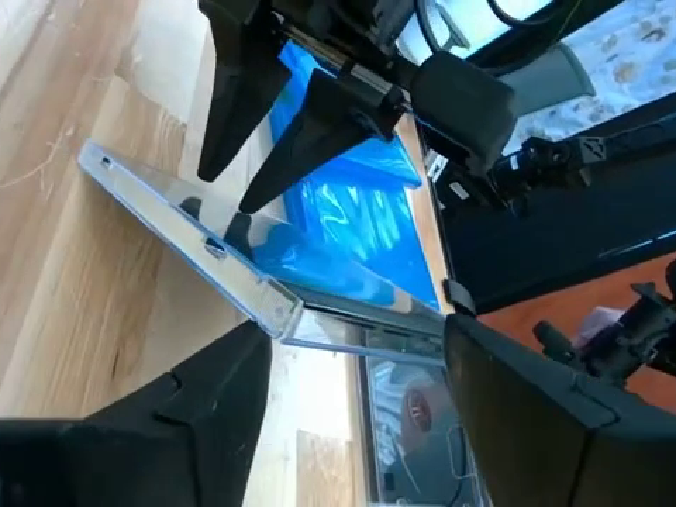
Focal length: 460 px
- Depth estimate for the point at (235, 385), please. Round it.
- 3 in
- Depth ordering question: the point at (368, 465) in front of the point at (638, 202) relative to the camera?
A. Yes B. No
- A. Yes
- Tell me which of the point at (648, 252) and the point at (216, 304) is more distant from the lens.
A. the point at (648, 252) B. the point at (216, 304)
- A. the point at (648, 252)
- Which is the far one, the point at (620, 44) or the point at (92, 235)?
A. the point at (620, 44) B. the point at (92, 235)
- A. the point at (620, 44)
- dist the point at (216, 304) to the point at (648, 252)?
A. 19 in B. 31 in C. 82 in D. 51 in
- C. 82 in
